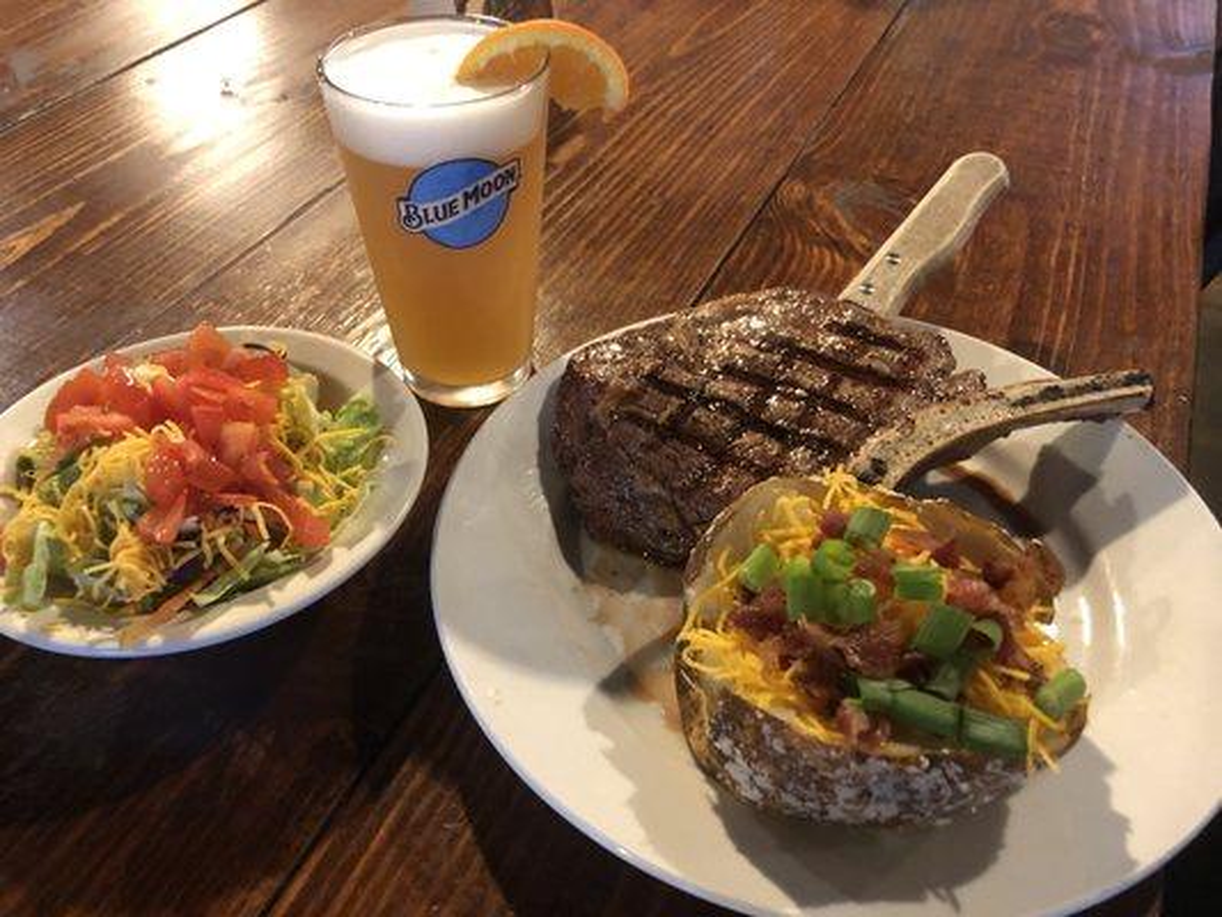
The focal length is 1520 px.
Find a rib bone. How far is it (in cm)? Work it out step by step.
Position in the image: (993, 422)
Endpoints: (849, 461), (1149, 377)
Span in pixels = √((1149 - 849)² + (461 - 377)²) = 312 px
Actual span ≈ 11.0 cm
Distance from the camera = focal length × actual span / span in pixels = 1520 × 11.0 / 312 = 53.6 cm
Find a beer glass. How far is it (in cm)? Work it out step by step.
Position in the image: (443, 200)
Endpoints: (406, 21), (484, 402)
Span in pixels = √((484 - 406)² + (402 - 21)²) = 389 px
Actual span ≈ 14.9 cm
Distance from the camera = focal length × actual span / span in pixels = 1520 × 14.9 / 389 = 58.2 cm
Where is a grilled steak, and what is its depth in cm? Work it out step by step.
Position in the image: (732, 409)
Endpoints: (558, 464), (943, 340)
Span in pixels = √((943 - 558)² + (464 - 340)²) = 404 px
Actual span ≈ 14.9 cm
Distance from the camera = focal length × actual span / span in pixels = 1520 × 14.9 / 404 = 56.1 cm
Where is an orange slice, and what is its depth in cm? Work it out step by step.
Position in the image: (565, 56)
Endpoints: (471, 49), (627, 79)
Span in pixels = √((627 - 471)² + (79 - 49)²) = 159 px
Actual span ≈ 6.0 cm
Distance from the camera = focal length × actual span / span in pixels = 1520 × 6.0 / 159 = 57.4 cm
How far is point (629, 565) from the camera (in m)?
0.55
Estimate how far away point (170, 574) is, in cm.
49.8
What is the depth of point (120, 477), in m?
0.51
